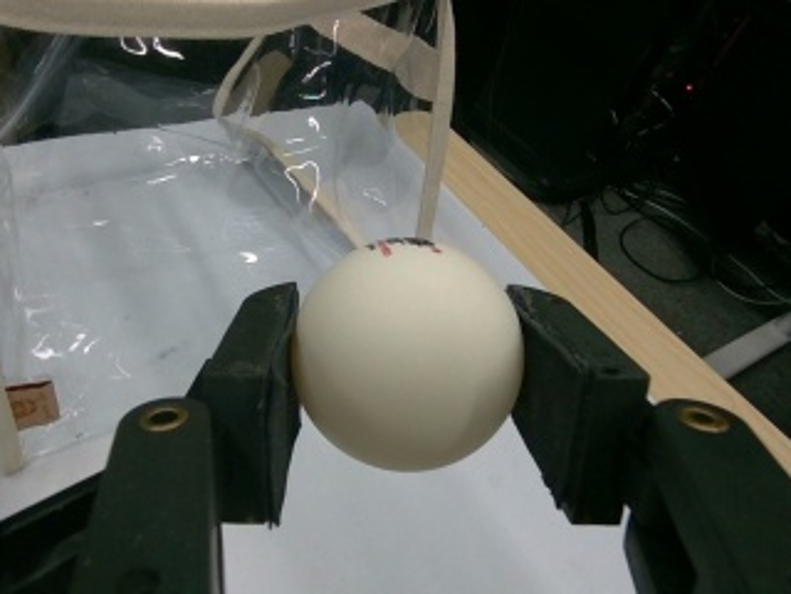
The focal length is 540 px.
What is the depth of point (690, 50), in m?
1.51
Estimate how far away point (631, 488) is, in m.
0.07
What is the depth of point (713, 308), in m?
1.41
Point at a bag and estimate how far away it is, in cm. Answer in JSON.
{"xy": [149, 157], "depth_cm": 42.5}
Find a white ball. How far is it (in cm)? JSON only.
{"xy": [406, 340], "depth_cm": 7.9}
